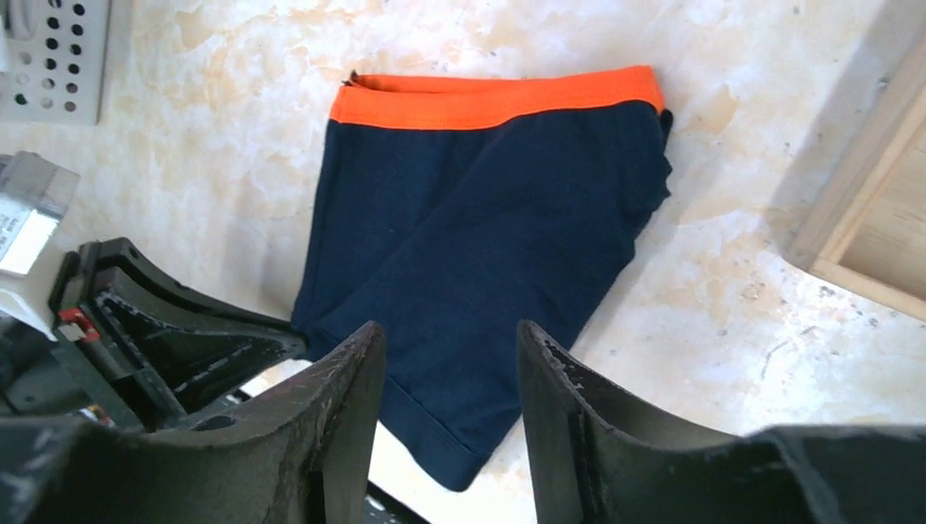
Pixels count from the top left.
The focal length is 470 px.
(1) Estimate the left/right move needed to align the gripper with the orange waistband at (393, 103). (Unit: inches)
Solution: 1.3 in to the left to line up with the orange waistband at (393, 103).
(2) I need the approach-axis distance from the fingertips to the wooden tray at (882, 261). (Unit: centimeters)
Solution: Close to 3.9 cm.
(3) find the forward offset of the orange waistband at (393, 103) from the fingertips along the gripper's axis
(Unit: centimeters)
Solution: Roughly 15.3 cm.
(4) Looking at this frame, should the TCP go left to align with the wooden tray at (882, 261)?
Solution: No
